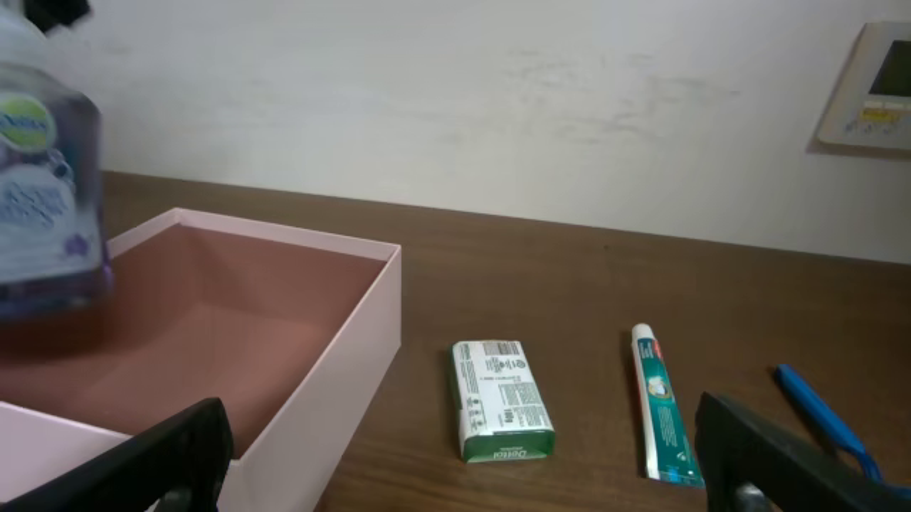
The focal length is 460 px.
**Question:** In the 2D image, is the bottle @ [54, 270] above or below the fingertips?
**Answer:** Above

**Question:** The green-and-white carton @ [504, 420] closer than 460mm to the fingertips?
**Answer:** Yes

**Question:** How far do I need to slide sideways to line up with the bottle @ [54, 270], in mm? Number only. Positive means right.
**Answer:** -176

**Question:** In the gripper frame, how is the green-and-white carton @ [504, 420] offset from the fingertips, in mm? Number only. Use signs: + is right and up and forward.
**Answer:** (32, -138, 143)

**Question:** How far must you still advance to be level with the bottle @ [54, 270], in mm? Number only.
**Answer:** 107

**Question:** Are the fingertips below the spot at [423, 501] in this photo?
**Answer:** No

